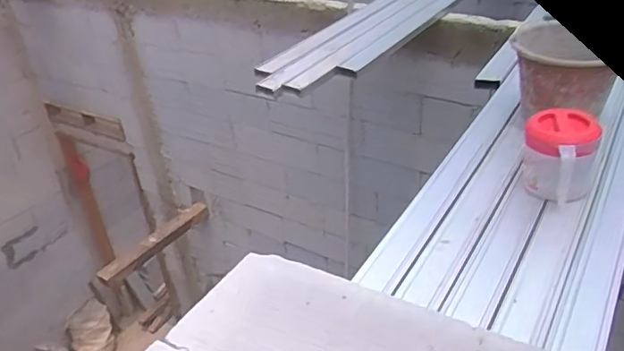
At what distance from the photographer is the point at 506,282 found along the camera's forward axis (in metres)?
0.93

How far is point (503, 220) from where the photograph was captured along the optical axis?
3.526ft

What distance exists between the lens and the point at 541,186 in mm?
1095

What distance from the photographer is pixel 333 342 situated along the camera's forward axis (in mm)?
646

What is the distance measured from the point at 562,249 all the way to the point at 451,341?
444 mm

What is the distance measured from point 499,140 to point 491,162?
0.08 metres

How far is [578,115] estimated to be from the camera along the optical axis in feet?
3.52

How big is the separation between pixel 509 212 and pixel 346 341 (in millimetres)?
587

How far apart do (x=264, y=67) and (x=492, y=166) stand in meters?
0.91

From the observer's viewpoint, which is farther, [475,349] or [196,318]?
[196,318]

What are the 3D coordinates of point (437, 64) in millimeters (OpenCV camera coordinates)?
(492, -436, 2139)

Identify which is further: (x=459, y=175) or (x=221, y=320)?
(x=459, y=175)

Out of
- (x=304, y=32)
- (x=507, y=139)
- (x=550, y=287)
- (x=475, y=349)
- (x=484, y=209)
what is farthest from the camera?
(x=304, y=32)

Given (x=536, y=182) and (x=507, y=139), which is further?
(x=507, y=139)

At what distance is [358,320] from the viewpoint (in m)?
0.68

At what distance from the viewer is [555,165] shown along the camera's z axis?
1043 millimetres

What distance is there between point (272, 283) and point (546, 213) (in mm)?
594

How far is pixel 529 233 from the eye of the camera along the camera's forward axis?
101.9 cm

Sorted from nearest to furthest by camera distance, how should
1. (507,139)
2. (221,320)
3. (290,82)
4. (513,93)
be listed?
(221,320) < (507,139) < (513,93) < (290,82)

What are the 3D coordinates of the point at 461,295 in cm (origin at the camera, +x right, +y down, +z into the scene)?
(25.6, 20.4, 93.3)

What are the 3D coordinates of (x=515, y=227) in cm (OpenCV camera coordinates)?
(38.9, 10.0, 104.4)

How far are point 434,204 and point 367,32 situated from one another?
3.212 feet

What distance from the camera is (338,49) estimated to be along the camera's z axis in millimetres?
1883
